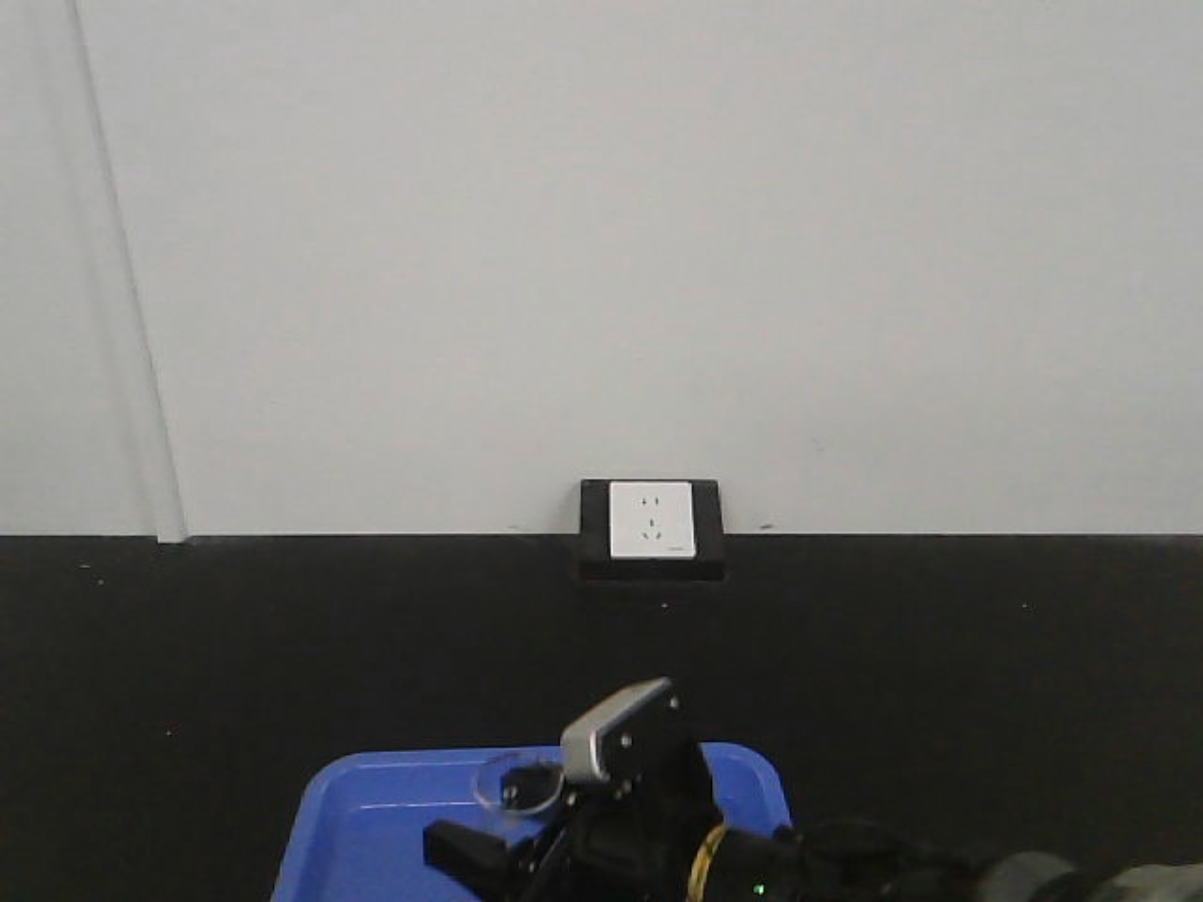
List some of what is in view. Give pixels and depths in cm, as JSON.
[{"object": "black socket mounting box", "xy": [596, 560], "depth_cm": 92.1}]
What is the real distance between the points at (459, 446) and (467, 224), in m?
0.23
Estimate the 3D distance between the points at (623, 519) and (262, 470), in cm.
38.7
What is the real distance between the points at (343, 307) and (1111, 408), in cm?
78.3
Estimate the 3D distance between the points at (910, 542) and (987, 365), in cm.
20.4
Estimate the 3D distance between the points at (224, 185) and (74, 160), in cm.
13.0
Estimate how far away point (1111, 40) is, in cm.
79.8
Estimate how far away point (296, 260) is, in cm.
88.4
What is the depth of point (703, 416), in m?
0.95
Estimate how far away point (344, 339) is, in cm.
91.0
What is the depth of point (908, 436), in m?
0.97
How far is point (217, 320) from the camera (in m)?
0.92
